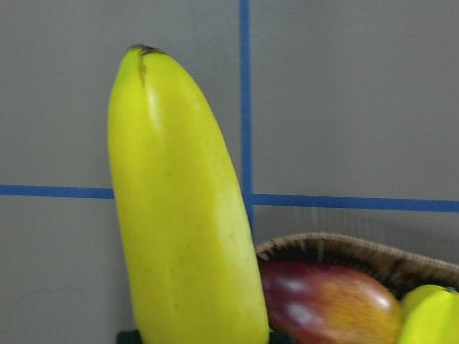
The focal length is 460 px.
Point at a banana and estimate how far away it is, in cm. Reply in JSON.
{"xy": [195, 286], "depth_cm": 13.1}
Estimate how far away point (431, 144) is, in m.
0.417
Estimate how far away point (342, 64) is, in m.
0.442
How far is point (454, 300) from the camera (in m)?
0.336
